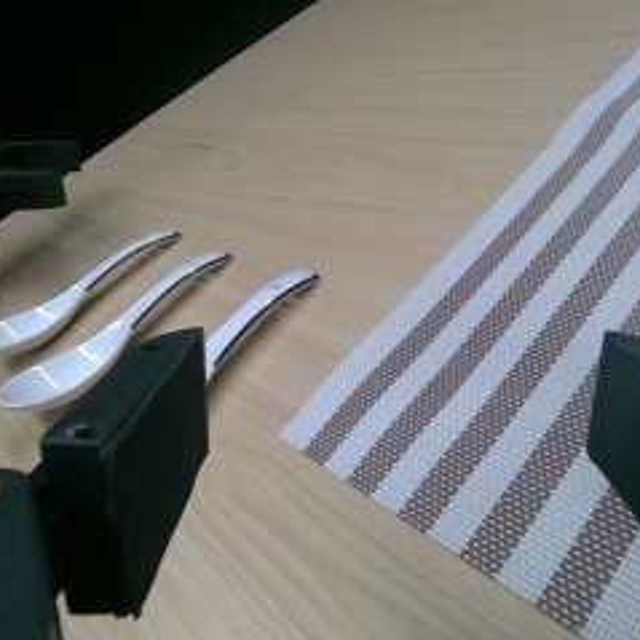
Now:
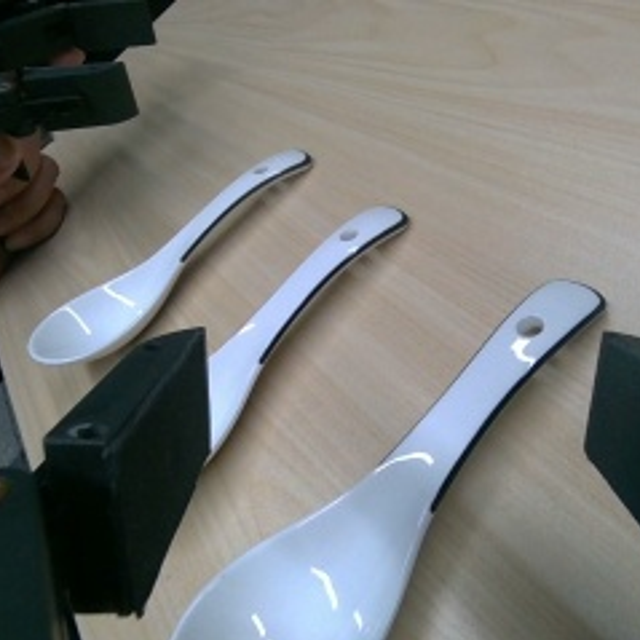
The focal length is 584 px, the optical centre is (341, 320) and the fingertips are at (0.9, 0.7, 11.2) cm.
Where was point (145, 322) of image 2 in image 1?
[57, 332]
